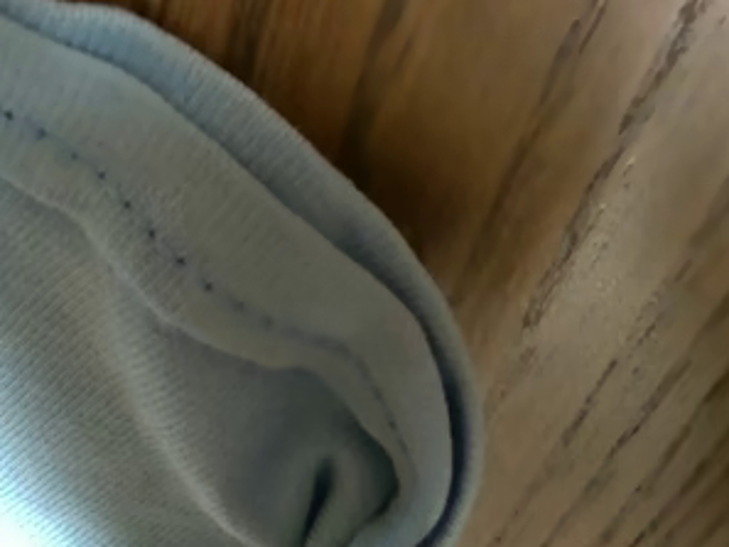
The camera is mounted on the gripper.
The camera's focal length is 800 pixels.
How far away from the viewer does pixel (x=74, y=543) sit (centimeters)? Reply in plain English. From where the picture was taken, pixel (x=74, y=543) is about 9.0 cm away.
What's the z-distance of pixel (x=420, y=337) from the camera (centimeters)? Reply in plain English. Relative to the camera, pixel (x=420, y=337) sits at a depth of 7.1 cm.
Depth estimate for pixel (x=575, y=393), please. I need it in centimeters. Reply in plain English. In camera coordinates, pixel (x=575, y=393) has a depth of 7.8 cm.
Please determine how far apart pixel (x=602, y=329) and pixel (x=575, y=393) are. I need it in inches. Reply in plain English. The real-world distance between pixel (x=602, y=329) and pixel (x=575, y=393) is approximately 0.3 in.
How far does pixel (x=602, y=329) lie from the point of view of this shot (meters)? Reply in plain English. From the lens, pixel (x=602, y=329) is about 0.074 m away.
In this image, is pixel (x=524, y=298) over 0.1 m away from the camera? no
